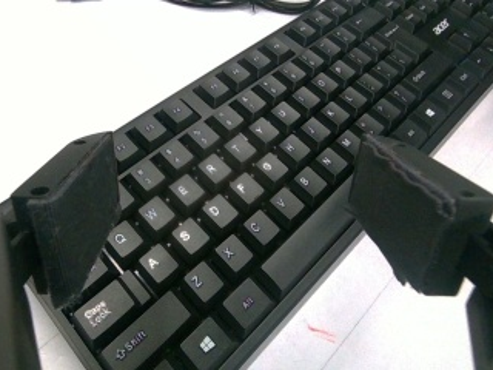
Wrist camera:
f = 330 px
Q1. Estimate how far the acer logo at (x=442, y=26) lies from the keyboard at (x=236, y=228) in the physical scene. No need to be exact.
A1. 23 centimeters

